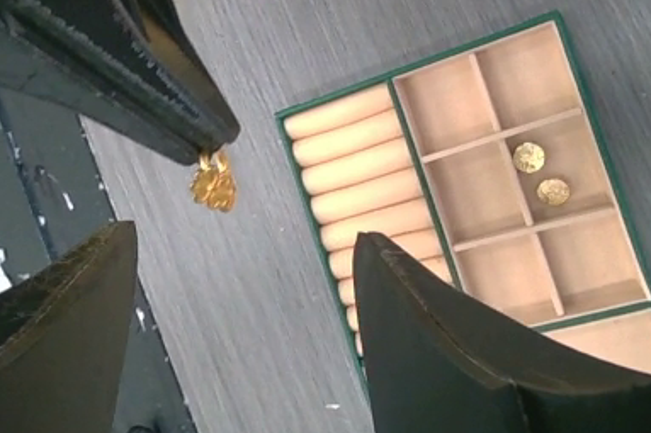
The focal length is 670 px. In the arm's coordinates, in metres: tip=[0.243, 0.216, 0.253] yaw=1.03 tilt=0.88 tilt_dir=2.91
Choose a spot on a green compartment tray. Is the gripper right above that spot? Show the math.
Green compartment tray: pixel (405, 153)
Where the gripper would land: (393, 177)
Error right in the picture ≈ 0.006 m
Error up in the picture ≈ 0.013 m
Picture right, in the arm's axes = (cos(yaw), sin(yaw)) = (cos(1.03), sin(1.03)) = (0.515, 0.857)
Picture up, in the arm's axes = (-sin(yaw), cos(yaw)) = (-0.857, 0.515)
Move = error right * picture right + error up * picture up = 0.006 * (0.515, 0.857) + 0.013 * (-0.857, 0.515) = (-0.008, 0.012) m
Target = tip + move = (0.243, 0.216) + (-0.008, 0.012) = (0.235, 0.228) m
Distance to move = sqrt((-0.008)^2 + 0.012^2) = 0.014 m
Lined up (within 0.02 m)? 0.014 < 0.02, so yes
